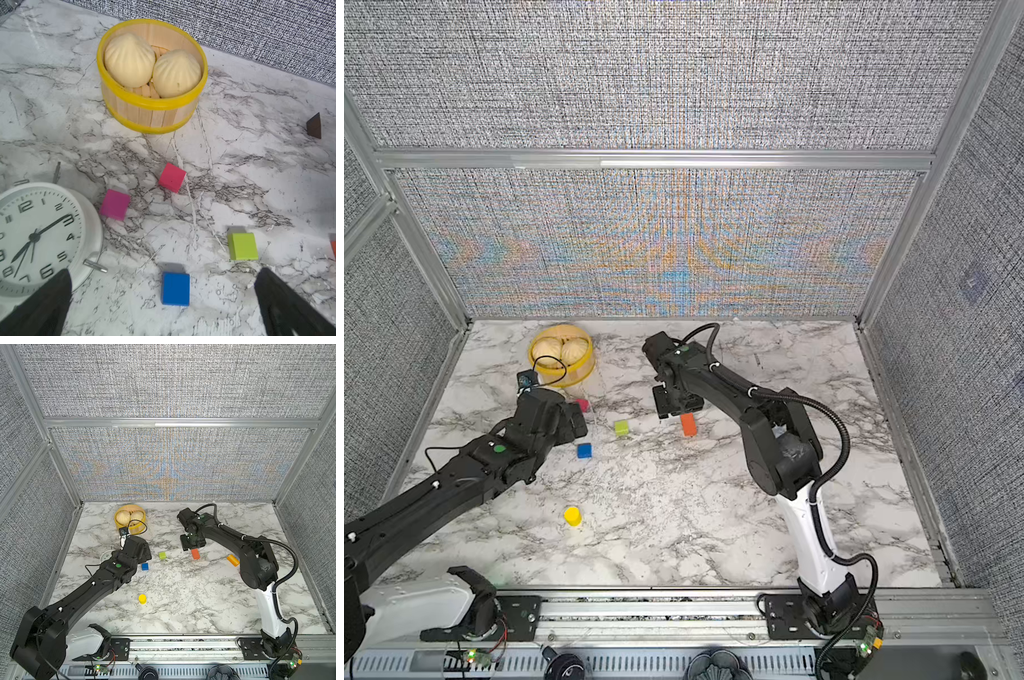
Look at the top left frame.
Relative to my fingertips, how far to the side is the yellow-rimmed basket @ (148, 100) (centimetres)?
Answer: The side offset from the fingertips to the yellow-rimmed basket @ (148, 100) works out to 1.5 centimeters to the left.
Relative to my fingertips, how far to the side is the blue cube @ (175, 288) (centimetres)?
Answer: The side offset from the fingertips to the blue cube @ (175, 288) works out to 1.5 centimeters to the right.
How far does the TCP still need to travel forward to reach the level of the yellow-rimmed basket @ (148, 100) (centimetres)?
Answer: The along-axis distance from the fingertips to the yellow-rimmed basket @ (148, 100) works out to 19.2 centimeters.
